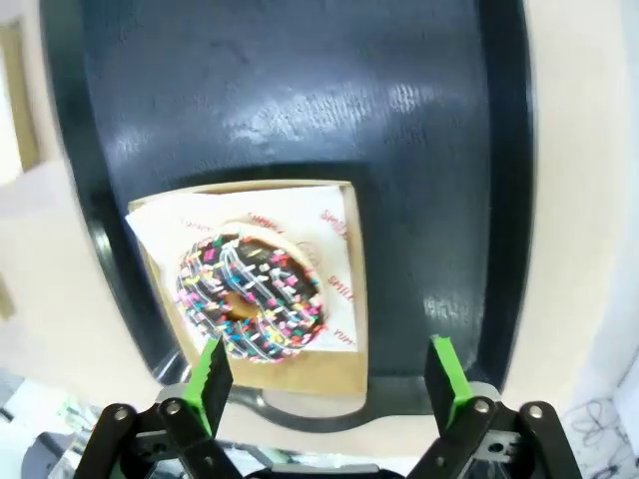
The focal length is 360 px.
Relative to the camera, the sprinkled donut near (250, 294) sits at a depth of 0.20 m.
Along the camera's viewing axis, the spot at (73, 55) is 0.18 m out.
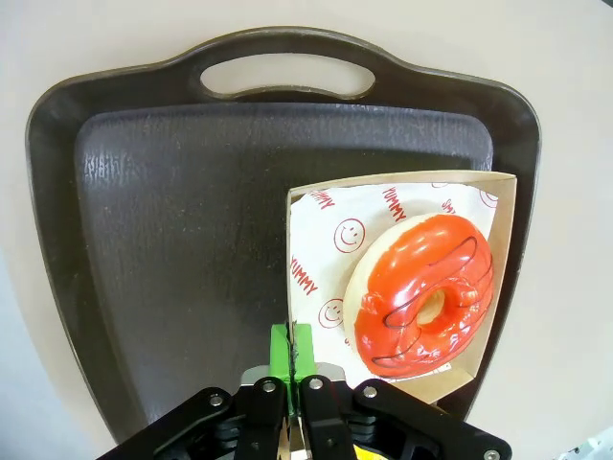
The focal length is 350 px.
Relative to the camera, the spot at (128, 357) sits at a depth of 0.22 m.
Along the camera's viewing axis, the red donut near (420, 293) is 0.15 m out.
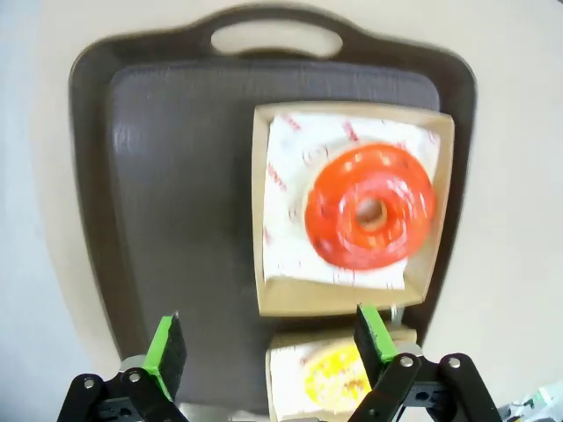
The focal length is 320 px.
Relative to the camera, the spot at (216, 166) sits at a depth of 0.23 m.
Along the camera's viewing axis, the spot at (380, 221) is 0.21 m out.
